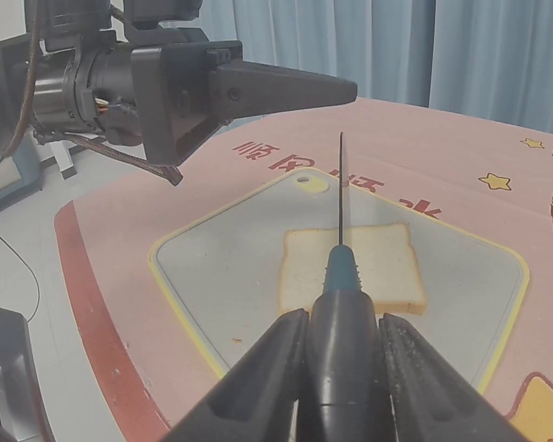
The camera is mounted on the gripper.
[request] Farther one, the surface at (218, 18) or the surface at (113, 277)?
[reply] the surface at (218, 18)
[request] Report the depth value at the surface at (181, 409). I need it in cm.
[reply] 14.7 cm
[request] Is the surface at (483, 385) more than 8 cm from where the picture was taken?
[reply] yes
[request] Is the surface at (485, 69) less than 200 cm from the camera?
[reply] yes
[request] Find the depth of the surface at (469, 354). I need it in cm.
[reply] 12.9 cm
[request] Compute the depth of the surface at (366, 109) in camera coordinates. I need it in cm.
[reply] 48.8 cm
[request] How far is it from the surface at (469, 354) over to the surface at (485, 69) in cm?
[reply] 95.5 cm
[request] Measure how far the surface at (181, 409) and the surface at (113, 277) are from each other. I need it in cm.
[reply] 13.7 cm
